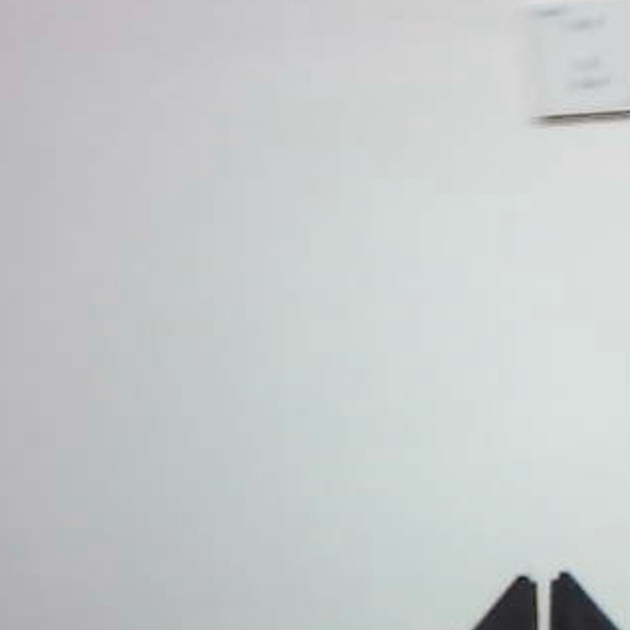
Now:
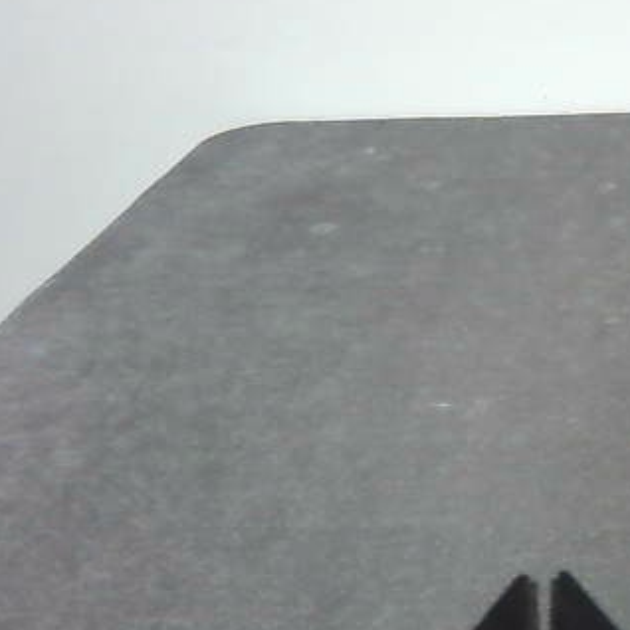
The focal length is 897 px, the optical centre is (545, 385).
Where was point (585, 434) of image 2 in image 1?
out of view
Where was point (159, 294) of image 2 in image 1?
out of view
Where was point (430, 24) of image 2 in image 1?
[385, 594]
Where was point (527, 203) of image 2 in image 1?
out of view
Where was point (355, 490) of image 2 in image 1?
out of view
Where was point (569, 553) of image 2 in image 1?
out of view
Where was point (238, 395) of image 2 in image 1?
out of view
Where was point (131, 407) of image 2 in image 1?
out of view
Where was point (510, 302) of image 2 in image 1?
out of view
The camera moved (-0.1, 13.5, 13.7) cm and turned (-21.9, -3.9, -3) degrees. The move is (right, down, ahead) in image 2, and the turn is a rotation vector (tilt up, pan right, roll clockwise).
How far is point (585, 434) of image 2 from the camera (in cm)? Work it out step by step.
Same point in image 1: out of view, so can't triangulate
Depth by eye ≈ 35.1 cm
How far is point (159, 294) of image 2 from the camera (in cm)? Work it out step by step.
Same point in image 1: out of view, so can't triangulate
Depth by eye ≈ 46.8 cm
